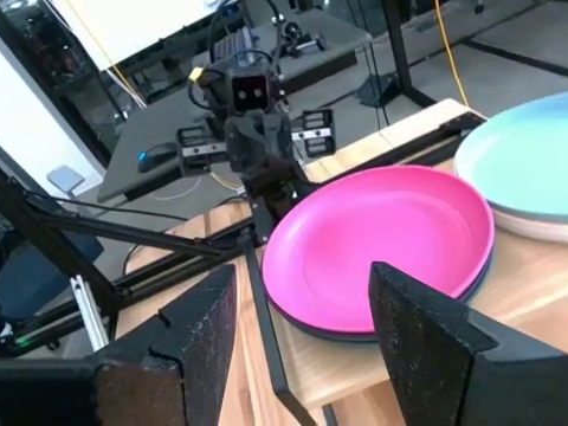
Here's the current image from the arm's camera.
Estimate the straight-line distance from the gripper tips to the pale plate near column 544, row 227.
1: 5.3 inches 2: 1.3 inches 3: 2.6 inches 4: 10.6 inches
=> 4
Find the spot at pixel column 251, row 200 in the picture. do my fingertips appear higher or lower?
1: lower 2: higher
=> 1
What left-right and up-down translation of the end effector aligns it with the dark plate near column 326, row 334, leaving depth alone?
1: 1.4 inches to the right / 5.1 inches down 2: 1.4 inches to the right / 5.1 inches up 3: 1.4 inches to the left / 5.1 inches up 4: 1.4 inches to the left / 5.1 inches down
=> 1
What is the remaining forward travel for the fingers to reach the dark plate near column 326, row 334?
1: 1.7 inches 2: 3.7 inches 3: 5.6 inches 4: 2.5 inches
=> 3
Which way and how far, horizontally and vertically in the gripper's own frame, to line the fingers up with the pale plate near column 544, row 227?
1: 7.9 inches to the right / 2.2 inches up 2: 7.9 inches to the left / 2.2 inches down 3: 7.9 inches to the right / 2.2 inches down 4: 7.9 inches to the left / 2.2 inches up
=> 3
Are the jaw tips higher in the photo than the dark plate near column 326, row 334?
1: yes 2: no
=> 1
